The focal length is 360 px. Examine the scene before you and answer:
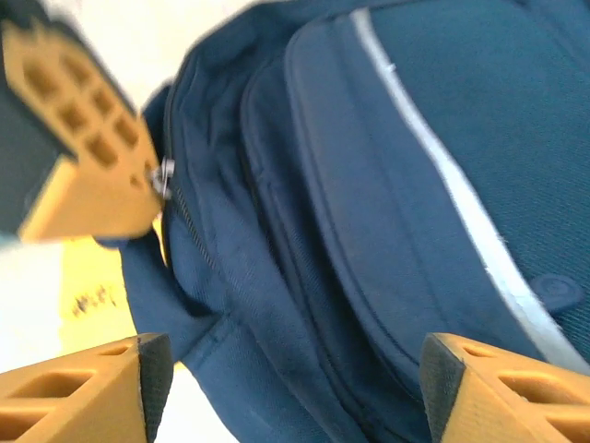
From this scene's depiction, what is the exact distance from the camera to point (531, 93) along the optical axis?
18.5 cm

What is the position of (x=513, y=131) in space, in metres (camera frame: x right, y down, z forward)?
(0.108, -0.043, 0.175)

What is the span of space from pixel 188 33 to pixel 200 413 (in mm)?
344

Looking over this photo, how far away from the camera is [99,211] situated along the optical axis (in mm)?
116

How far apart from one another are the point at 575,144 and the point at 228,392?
0.629 feet

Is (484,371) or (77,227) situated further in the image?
(77,227)

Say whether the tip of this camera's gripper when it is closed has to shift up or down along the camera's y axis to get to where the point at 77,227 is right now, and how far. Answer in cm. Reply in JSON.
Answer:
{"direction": "up", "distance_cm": 3.1}

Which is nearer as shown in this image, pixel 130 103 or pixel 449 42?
pixel 130 103

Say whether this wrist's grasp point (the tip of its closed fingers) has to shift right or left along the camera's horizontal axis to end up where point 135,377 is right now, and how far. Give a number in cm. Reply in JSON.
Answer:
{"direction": "left", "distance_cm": 3.4}

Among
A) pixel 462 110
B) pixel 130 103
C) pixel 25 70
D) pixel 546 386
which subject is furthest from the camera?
pixel 462 110

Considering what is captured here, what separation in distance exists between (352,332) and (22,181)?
124mm

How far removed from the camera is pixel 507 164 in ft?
0.546

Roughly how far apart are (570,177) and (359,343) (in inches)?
4.69

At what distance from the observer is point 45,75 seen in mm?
105

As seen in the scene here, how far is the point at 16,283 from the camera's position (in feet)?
0.906

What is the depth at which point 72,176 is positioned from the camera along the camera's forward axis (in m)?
0.100

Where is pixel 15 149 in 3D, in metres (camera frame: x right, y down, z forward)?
(-0.073, -0.019, 0.095)

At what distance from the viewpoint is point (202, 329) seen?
0.149 meters

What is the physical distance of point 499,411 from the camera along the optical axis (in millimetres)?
60

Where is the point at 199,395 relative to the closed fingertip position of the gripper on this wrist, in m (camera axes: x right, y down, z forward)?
(-0.058, 0.073, 0.126)

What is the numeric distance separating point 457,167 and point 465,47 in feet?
0.285

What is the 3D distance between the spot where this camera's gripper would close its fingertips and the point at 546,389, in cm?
5.4

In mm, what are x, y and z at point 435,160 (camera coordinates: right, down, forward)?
(67, -28, 170)

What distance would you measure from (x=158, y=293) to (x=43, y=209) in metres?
0.061

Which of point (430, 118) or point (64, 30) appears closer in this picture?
point (64, 30)

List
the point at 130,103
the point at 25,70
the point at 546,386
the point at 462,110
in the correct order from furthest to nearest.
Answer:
the point at 462,110 → the point at 130,103 → the point at 25,70 → the point at 546,386

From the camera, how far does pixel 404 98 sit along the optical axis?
19.1 centimetres
